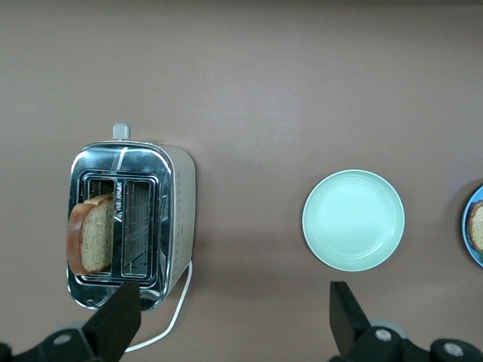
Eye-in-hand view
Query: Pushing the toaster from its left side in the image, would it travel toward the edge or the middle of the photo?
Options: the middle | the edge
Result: the middle
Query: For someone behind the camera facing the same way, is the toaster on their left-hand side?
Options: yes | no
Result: yes
